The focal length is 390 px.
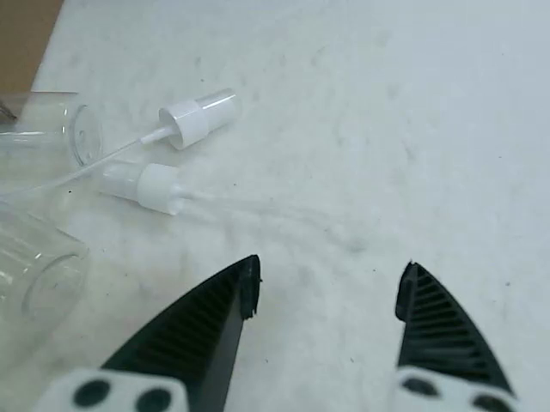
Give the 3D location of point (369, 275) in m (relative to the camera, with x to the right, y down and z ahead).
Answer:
(0.041, 0.033, 0.187)

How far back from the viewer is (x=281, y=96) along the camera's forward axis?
0.795 ft

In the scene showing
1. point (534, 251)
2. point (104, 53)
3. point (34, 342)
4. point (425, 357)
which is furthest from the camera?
point (104, 53)

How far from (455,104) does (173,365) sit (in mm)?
232

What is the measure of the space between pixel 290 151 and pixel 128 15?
6.36 inches

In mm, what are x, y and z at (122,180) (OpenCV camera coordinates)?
(-79, -13, 190)

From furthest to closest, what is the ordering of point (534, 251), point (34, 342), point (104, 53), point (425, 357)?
point (104, 53) > point (534, 251) > point (34, 342) > point (425, 357)

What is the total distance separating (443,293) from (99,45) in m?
0.258

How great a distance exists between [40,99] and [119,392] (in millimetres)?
217

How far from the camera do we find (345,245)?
19.4 centimetres

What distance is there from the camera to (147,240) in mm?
191

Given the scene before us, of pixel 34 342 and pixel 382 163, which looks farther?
pixel 382 163

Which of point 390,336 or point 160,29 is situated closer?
point 390,336

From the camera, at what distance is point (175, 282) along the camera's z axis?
0.594 feet

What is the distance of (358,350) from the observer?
0.170m

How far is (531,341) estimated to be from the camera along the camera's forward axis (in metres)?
0.175

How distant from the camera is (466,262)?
0.192 meters

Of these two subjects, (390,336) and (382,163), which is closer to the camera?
(390,336)

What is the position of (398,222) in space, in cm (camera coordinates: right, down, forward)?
(6.0, 0.8, 20.2)

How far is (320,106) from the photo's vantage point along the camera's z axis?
24.0 centimetres

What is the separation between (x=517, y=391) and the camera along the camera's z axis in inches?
6.43

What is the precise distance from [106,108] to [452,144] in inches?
8.08

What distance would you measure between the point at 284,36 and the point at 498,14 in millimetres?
166
